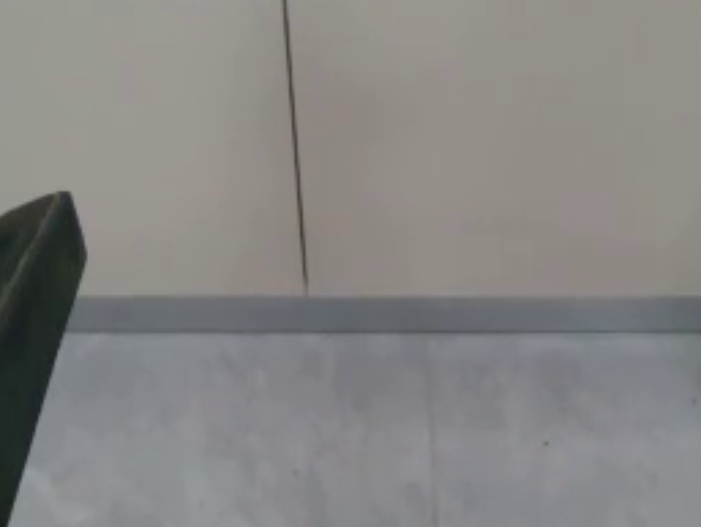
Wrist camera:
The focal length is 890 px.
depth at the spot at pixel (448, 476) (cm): 89.4
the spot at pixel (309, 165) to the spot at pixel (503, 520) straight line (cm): 38.7
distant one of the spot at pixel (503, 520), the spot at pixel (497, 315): spot at pixel (497, 315)
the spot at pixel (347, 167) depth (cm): 79.3
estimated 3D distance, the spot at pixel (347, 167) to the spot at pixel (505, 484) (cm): 35.4
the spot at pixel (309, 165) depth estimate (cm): 79.1
